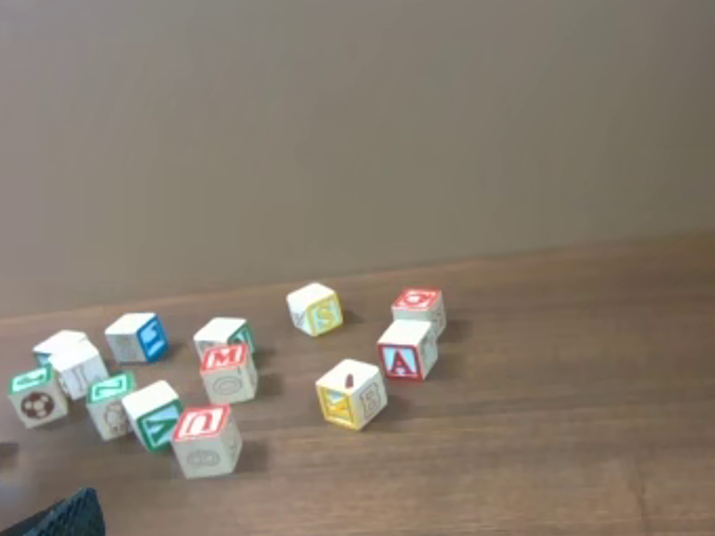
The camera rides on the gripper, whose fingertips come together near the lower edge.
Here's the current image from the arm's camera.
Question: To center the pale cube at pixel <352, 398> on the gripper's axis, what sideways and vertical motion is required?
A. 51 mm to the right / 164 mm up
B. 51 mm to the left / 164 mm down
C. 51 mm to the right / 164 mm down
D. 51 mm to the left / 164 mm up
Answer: B.

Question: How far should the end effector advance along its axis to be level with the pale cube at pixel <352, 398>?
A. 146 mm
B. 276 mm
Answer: B.

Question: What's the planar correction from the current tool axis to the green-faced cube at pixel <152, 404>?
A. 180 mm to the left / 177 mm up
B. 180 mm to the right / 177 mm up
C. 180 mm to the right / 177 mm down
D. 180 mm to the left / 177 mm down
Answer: D.

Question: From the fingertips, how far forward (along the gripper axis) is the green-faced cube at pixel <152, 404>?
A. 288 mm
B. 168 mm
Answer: A.

